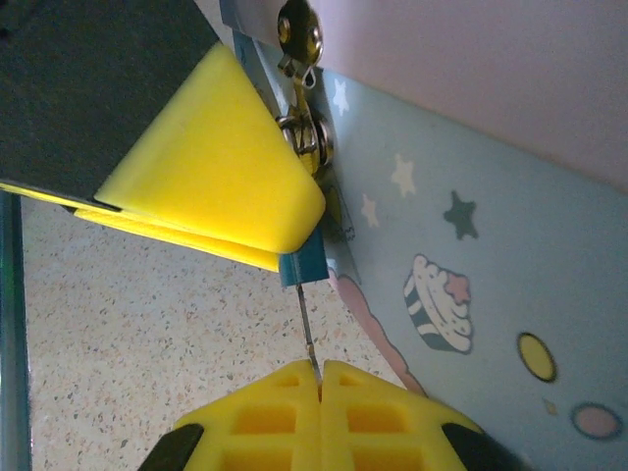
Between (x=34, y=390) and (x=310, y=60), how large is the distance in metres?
0.303

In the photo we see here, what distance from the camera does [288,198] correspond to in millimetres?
79

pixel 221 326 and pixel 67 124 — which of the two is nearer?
pixel 67 124

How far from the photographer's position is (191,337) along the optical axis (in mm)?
232

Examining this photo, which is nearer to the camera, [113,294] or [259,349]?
[259,349]

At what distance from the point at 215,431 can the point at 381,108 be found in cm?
6.0

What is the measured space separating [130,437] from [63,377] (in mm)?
82

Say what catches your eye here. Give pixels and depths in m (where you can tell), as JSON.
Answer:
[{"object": "thin metal key", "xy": [307, 329]}, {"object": "tiny dark padlock", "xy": [302, 267], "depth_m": 0.087}]

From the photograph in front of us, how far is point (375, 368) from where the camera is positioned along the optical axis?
181mm

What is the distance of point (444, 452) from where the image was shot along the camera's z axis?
0.183ft

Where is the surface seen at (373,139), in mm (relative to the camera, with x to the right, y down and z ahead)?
(10, -18, 68)

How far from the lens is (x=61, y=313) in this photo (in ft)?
0.963

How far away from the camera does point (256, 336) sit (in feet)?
0.707

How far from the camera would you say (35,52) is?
0.061m

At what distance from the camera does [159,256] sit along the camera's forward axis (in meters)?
0.282

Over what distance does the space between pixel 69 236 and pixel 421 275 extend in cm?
36.9

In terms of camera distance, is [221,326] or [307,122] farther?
[221,326]

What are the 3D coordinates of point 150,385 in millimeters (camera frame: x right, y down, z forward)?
(-98, 86, 226)
